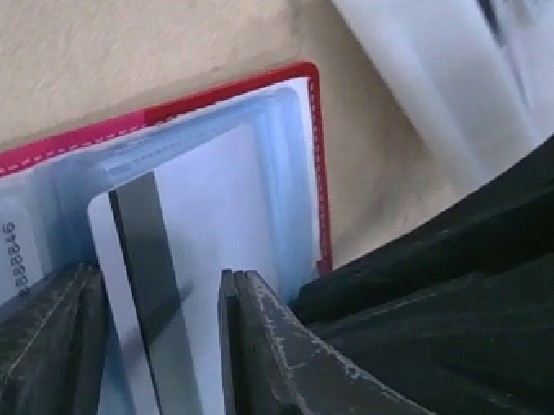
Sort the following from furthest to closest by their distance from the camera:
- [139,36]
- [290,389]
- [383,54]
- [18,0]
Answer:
[383,54]
[139,36]
[18,0]
[290,389]

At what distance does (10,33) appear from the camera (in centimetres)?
13.5

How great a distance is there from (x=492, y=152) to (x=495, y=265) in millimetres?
51

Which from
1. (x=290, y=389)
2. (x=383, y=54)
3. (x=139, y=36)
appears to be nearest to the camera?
(x=290, y=389)

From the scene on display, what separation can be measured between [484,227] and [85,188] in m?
0.089

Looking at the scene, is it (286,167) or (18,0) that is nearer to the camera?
(18,0)

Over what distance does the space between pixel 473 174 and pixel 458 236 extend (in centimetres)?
5.2

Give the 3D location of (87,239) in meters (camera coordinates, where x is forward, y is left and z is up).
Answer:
(0.144, 0.040, -0.007)

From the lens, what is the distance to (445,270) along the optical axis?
0.571 feet

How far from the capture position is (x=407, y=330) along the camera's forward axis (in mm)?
157

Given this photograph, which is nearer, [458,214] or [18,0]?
[18,0]

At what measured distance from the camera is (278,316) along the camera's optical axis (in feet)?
0.373

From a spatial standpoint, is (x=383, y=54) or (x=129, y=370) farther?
(x=383, y=54)

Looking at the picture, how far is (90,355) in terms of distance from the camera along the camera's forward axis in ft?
0.436

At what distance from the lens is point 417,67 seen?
0.599 feet

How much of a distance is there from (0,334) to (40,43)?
67mm

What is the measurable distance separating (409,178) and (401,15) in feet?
0.293

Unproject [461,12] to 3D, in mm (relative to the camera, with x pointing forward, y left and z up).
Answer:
(176, -45, 48)

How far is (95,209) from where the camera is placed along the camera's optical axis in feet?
0.469

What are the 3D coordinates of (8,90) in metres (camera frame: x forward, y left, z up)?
(0.136, 0.054, 0.023)

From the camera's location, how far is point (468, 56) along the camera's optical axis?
18.6 cm

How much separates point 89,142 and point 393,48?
0.259ft

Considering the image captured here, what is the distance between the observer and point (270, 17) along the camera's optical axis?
0.190 m
